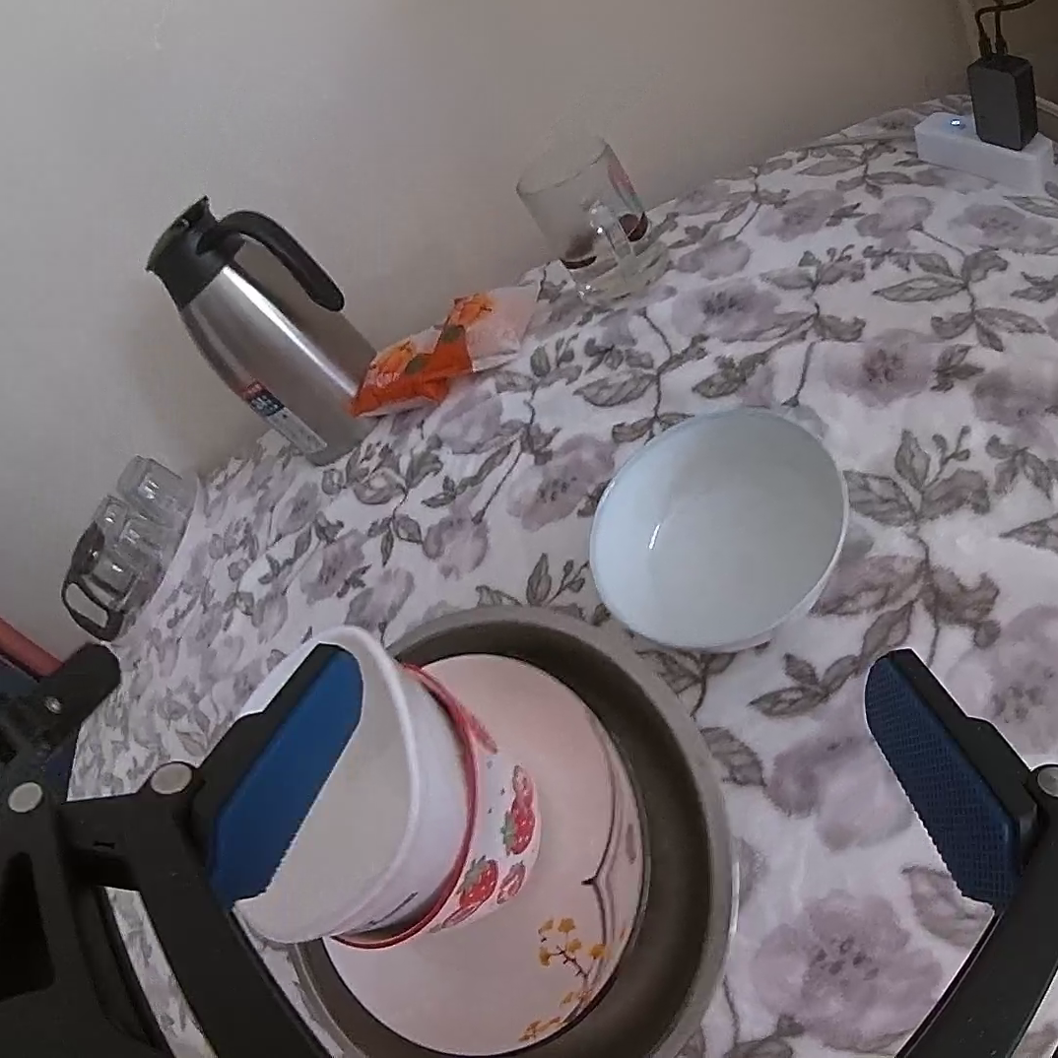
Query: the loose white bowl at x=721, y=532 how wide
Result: 11.4 centimeters
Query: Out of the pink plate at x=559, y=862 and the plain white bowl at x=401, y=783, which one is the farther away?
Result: The pink plate
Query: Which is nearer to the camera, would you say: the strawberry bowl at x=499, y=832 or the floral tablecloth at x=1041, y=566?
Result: The strawberry bowl
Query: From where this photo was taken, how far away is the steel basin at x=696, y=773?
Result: 17.9 centimeters
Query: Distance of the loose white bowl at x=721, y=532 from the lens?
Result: 27.8 centimeters
